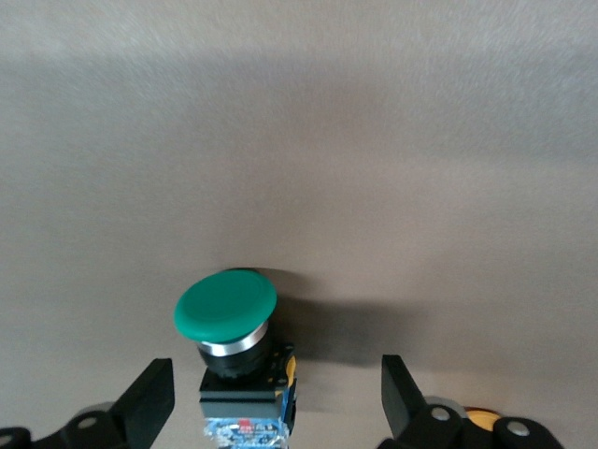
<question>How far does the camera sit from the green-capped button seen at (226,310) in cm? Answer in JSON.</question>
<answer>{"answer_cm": 13.3}</answer>
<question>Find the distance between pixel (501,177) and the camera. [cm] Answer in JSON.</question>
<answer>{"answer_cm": 12.4}</answer>
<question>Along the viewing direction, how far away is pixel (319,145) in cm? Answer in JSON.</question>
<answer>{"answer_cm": 12.7}</answer>
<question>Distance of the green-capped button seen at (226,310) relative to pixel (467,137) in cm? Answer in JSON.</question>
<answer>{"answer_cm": 10.3}</answer>
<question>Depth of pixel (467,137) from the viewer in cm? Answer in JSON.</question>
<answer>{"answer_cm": 12.0}</answer>
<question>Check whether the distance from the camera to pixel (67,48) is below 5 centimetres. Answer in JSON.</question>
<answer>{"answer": false}</answer>
